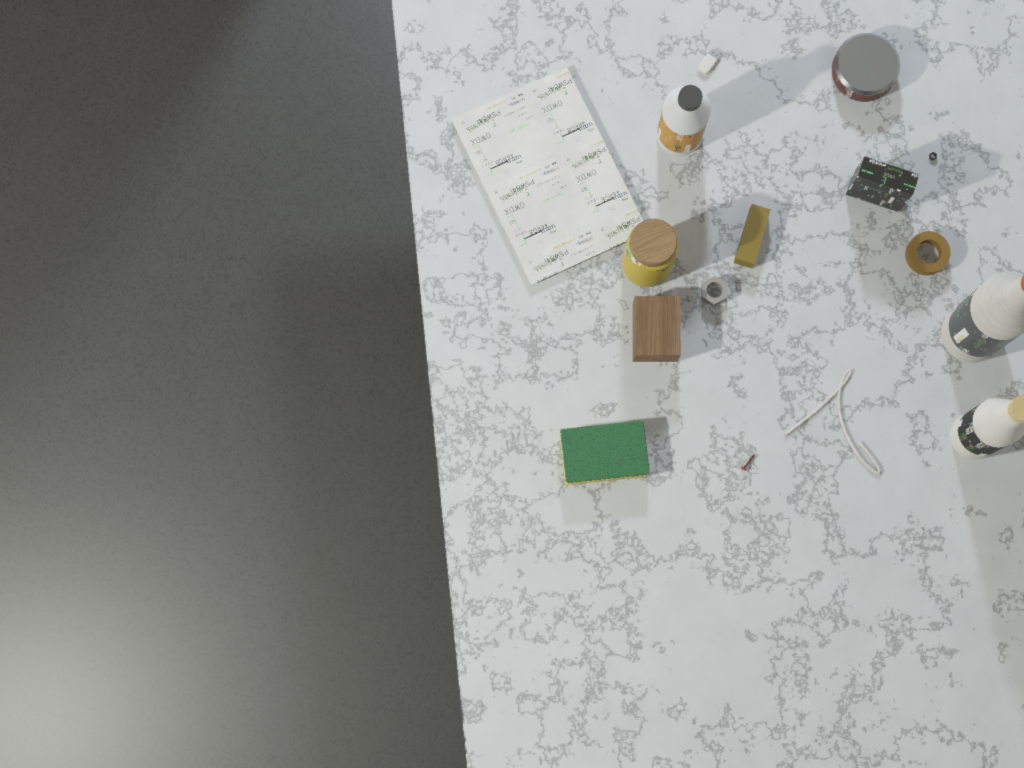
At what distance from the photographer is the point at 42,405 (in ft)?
9.846

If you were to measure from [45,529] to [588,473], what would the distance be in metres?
1.126

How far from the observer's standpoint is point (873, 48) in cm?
234.1

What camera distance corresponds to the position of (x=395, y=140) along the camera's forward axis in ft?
10.100

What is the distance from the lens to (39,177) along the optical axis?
3068mm

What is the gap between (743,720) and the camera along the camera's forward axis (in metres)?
2.230

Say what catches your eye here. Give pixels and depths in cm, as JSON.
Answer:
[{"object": "bottle", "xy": [683, 120], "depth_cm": 223.6}]

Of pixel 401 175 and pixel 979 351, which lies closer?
pixel 979 351

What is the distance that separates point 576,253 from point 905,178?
16.68 inches

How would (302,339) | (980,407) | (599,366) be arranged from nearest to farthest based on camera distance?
(980,407) < (599,366) < (302,339)

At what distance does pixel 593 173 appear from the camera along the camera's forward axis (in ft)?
7.676

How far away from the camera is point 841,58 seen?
233.9 cm

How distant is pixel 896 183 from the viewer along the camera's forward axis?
2.256 metres

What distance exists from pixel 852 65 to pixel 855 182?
16.6cm

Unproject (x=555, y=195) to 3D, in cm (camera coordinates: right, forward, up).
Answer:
(5.6, 233.5, 24.4)

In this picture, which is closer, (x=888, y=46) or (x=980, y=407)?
(x=980, y=407)

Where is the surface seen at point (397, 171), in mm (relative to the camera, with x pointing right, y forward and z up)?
(-195, 3069, 361)

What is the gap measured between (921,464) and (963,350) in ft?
0.503
